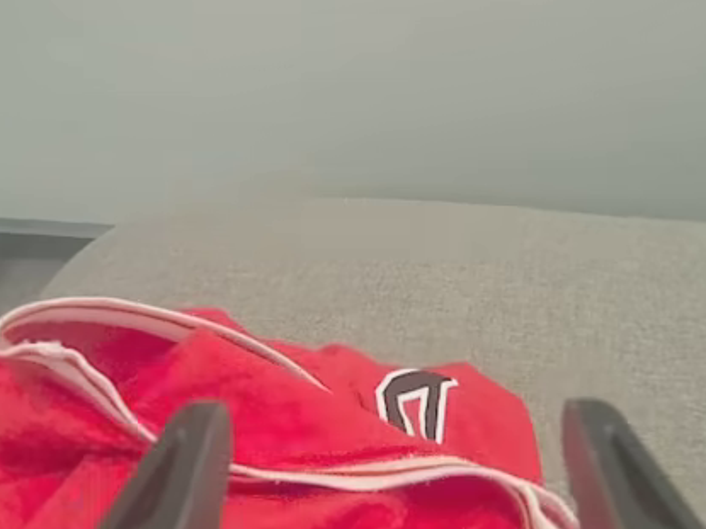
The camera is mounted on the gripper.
The surface at (483,448) appears at a camera distance of 23.5 centimeters.
The surface at (16,46) appears at a camera distance of 71.3 centimeters.
The surface at (640,259) appears at a camera distance of 37.0 centimeters.
The surface at (497,330) appears at a camera distance of 33.6 centimeters.
The surface at (536,403) appears at a camera distance of 30.5 centimeters.
The surface at (245,109) appears at a camera distance of 71.4 centimeters.
The camera sees the surface at (361,398) at a depth of 23.5 centimeters.
The vector from the surface at (16,46) to the surface at (361,398) has a length of 59.0 centimeters.
